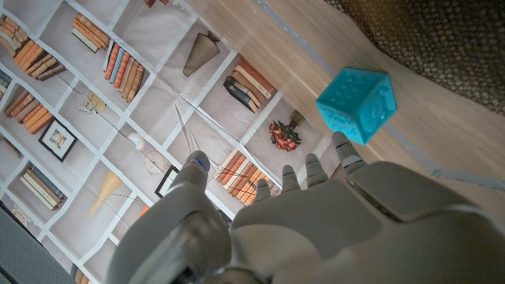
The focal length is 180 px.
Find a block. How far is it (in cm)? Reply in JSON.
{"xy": [356, 105], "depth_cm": 18.1}
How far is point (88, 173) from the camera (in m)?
0.552
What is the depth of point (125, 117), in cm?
53.3
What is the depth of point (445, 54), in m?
0.120
